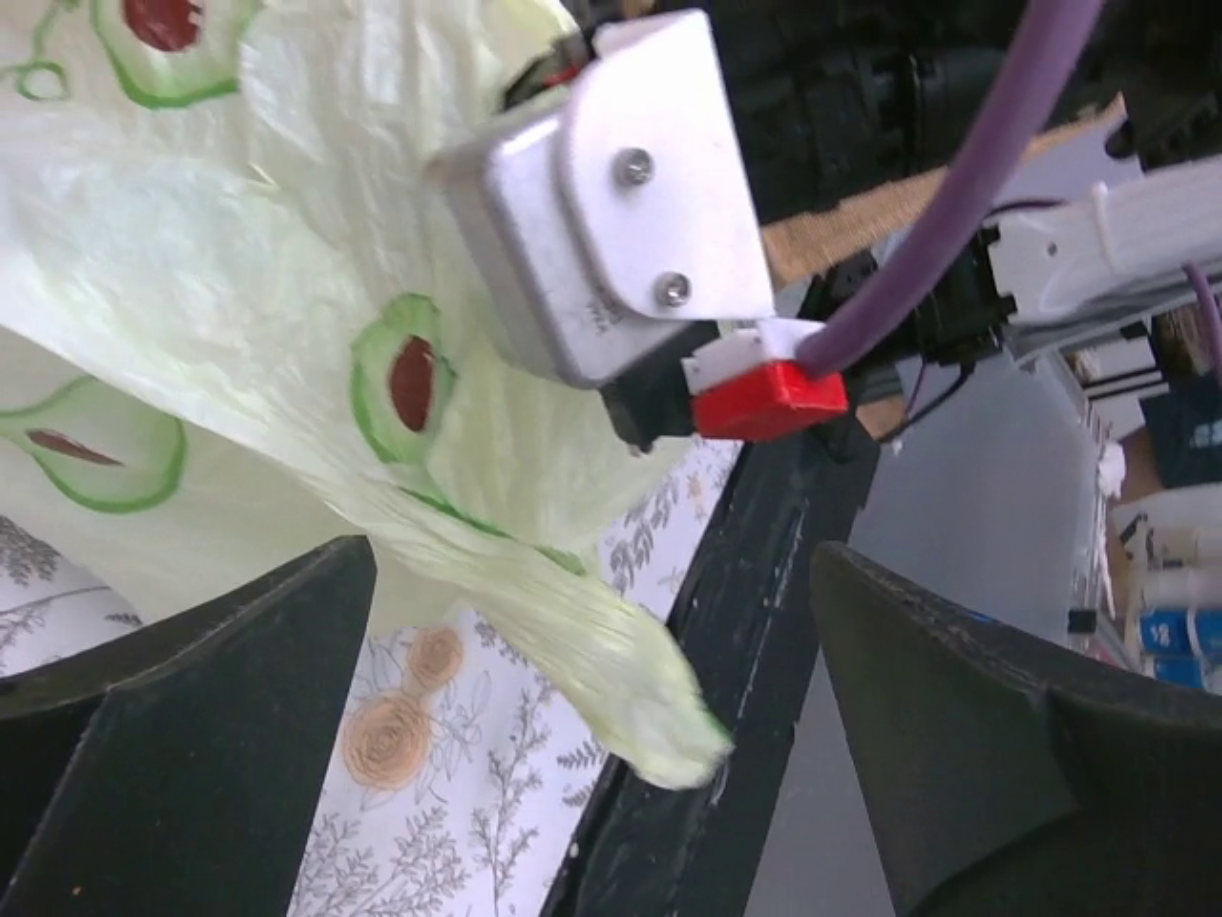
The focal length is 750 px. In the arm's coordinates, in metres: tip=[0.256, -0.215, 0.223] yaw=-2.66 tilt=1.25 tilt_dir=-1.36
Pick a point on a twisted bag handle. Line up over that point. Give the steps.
Twisted bag handle: pixel (602, 640)
Where the gripper would land: (479, 576)
Error right in the picture ~ 0.027 m
Error up in the picture ~ -0.015 m
Picture right, in the arm's axes = (cos(yaw), sin(yaw)) = (cos(-2.66), sin(-2.66)) = (-0.886, -0.463)
Picture up, in the arm's axes = (-sin(yaw), cos(yaw)) = (0.463, -0.886)
Move = error right * picture right + error up * picture up = 0.027 * (-0.886, -0.463) + (-0.015) * (0.463, -0.886) = (-0.031, 0.001) m
New position = tip + move = (0.256, -0.215) + (-0.031, 0.001) = (0.225, -0.214) m
Distance to move = sqrt((-0.031)**2 + 0.001**2) = 0.031 m
Lined up before the move (within 0.02 m)? 0.031 >= 0.02, so no
